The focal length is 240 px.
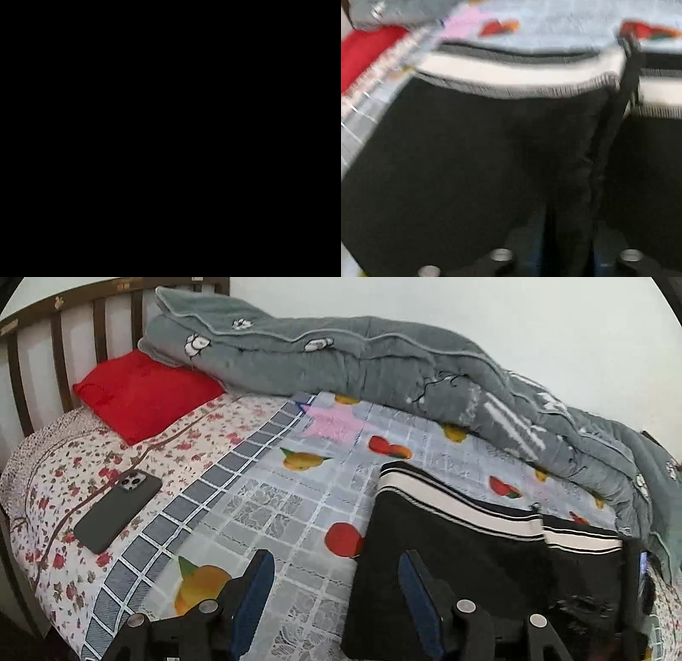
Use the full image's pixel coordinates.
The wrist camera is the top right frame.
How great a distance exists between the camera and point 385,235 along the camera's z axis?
16.6 centimetres

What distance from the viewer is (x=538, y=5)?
36.1 centimetres

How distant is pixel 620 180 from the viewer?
0.125 meters

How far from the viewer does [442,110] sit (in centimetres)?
21.9

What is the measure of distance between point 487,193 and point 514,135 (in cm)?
4.4

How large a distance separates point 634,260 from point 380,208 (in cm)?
20.3

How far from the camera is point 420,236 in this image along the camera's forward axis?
0.500 feet

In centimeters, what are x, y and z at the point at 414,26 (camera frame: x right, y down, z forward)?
(-29.9, -31.8, 60.1)

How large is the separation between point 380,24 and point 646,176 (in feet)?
2.633

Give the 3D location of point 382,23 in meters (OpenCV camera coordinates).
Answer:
(-0.418, -0.348, 0.602)

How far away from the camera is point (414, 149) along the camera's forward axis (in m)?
0.206

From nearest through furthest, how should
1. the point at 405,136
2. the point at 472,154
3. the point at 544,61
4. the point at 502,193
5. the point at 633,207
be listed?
the point at 633,207 → the point at 502,193 → the point at 472,154 → the point at 544,61 → the point at 405,136

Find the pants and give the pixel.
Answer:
(447, 165)

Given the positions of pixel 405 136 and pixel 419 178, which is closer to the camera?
pixel 419 178

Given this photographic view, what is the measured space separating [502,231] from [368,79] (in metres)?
0.554

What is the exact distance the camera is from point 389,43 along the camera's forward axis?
0.602m

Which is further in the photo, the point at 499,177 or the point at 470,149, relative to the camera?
the point at 470,149

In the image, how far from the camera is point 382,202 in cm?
18.8
